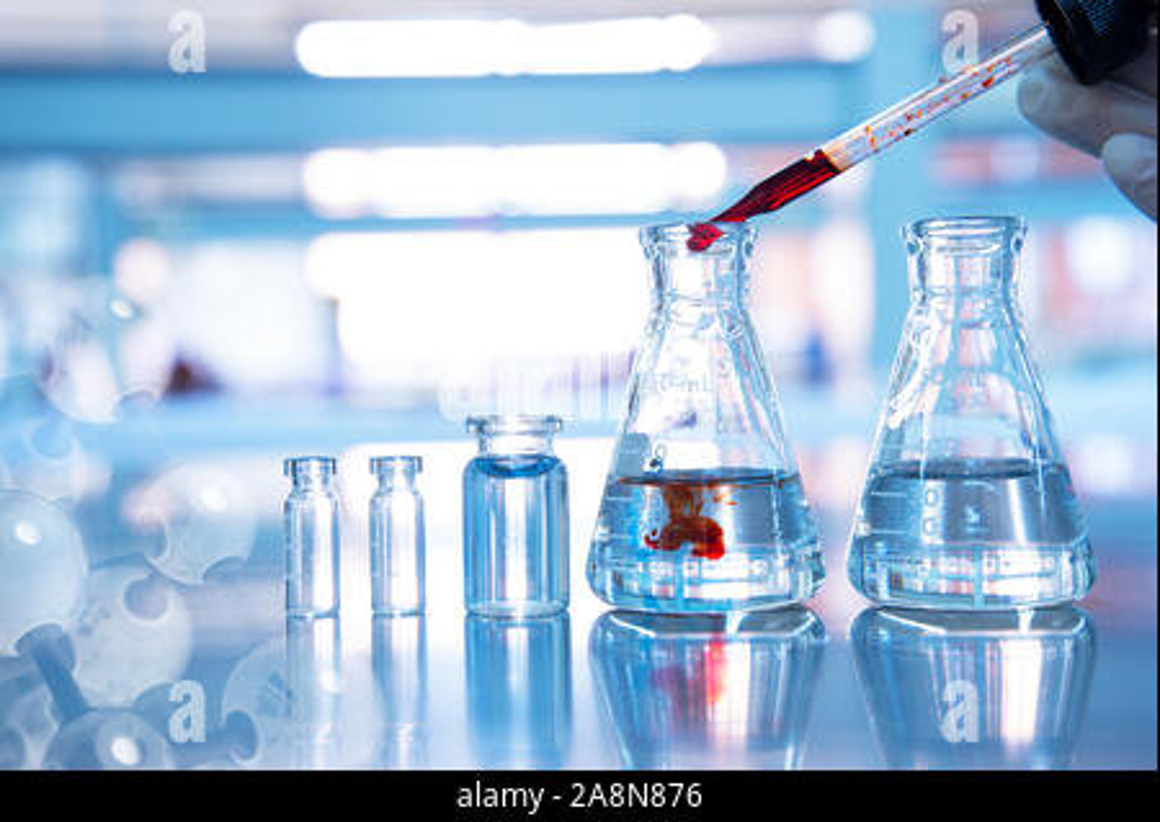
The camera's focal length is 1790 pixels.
Q: what is distance between the small glass vial at <514, 519> and the clear erlenmeyer flask at <967, 444>
A: 100 mm
Q: If I set the small glass vial at <514, 519> beside the erlenmeyer flask at <702, 452>, which one is bigger?
A: the erlenmeyer flask
Q: will need to grip the glass dropper pipette at <937, 101>, how wide is it
A: 7 mm
Q: What's the biggest dimension of the clear erlenmeyer flask at <967, 444>?
A: 83 mm
Q: how long is the blue liquid at <970, 537> actually, not in the image
A: 48 mm
Q: How far off is the blue liquid at <970, 537> from whoever took this picture?
A: 370 mm
Q: Could a parallel gripper set to 46 mm close around the small glass vial at <514, 519>? True or false?
A: true
